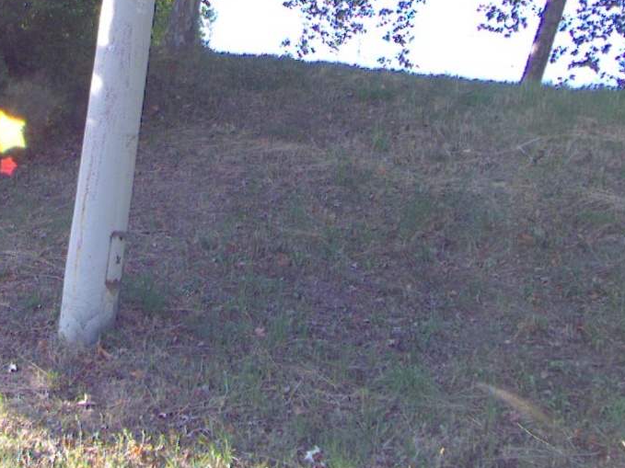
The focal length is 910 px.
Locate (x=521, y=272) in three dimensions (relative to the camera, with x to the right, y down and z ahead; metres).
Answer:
(1.55, 0.29, 7.34)

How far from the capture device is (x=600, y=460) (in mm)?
4665

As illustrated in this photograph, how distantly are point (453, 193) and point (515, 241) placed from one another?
0.98 metres

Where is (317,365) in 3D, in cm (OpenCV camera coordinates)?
(1, 76, 553)

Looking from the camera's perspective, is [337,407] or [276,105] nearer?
[337,407]

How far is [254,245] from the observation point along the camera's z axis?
24.1 ft

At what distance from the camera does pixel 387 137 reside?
1047 cm

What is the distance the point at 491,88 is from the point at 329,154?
11.1 feet

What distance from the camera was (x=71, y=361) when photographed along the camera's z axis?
209 inches

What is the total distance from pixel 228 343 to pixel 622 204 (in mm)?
4362

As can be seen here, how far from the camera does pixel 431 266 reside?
7.29 m

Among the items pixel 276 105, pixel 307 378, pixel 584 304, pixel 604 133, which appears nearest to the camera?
pixel 307 378

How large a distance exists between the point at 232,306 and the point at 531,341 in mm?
1916

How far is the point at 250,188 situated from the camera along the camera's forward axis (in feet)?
28.6

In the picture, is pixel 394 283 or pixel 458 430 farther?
pixel 394 283

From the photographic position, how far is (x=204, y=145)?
10.2 metres

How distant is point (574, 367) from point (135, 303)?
8.97 feet

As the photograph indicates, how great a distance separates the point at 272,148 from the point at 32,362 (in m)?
5.19

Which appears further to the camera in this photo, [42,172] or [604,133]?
[604,133]

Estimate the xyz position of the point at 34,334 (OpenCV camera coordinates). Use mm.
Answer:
(-1768, 618, 5593)

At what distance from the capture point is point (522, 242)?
7794mm

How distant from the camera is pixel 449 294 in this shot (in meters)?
6.80

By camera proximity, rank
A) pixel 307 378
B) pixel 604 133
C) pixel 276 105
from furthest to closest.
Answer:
pixel 276 105 → pixel 604 133 → pixel 307 378
